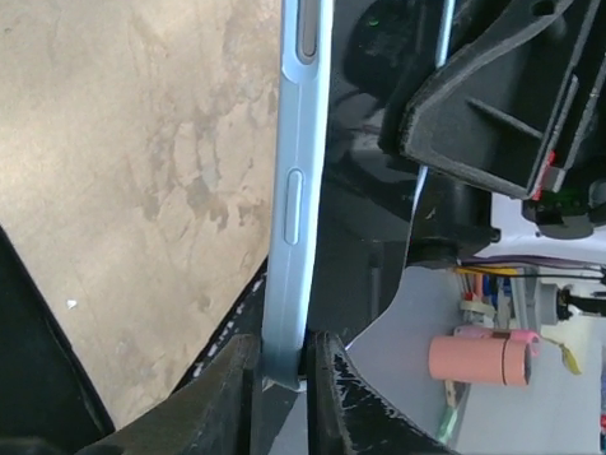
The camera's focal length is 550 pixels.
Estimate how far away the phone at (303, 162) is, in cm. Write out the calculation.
Physical size: about 1.1 cm
Edge pixels: (275, 161), (322, 164)
Size in pixels = sqrt((322 - 275)^2 + (164 - 161)^2) = 47 px
Depth = focal length * physical size / size in pixels = 550 * 1.1 / 47 = 12.9 cm
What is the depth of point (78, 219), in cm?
29.6
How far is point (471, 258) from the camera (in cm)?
49.1
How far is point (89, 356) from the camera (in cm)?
30.2
